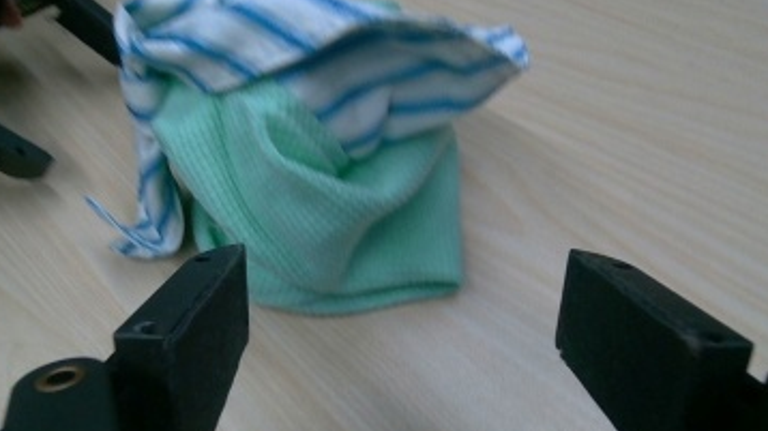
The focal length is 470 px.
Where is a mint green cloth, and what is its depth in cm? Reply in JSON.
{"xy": [344, 224], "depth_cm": 14.3}
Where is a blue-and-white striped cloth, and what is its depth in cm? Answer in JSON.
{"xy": [385, 67], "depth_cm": 13.8}
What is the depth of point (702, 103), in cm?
22.1
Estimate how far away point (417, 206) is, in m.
0.174
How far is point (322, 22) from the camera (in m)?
0.124
